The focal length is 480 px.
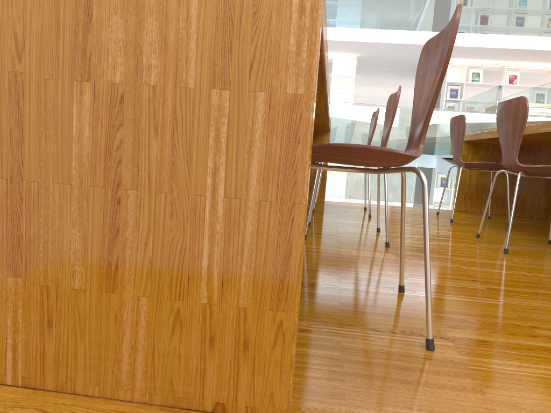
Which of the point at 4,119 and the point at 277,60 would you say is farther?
the point at 4,119

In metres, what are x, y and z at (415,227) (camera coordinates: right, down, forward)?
(0.80, 0.12, 2.72)

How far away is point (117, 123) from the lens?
652mm

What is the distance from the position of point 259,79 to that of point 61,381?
1.71 ft

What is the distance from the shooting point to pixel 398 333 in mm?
1050

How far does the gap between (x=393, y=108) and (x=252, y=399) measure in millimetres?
1787

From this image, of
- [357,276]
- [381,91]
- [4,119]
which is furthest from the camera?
[381,91]

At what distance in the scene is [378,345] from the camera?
0.97 m

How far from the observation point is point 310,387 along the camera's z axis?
779mm

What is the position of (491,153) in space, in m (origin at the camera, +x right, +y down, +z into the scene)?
(1.69, -0.41, 3.73)

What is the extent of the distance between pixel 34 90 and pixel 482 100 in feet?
19.8

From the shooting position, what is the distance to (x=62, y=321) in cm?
69

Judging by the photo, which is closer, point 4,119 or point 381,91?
point 4,119

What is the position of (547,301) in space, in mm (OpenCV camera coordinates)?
(793, 277, 1391)

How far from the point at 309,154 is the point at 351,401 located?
40 centimetres

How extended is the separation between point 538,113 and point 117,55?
4405mm

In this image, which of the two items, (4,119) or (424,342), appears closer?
(4,119)

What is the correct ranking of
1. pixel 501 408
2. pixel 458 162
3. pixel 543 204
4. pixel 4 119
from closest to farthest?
pixel 4 119 < pixel 501 408 < pixel 458 162 < pixel 543 204

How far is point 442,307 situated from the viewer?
1256 mm

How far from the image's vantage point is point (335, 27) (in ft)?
27.3

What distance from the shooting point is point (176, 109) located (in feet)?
2.10

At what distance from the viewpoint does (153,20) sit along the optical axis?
631mm

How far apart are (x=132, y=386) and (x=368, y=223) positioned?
86.6 inches
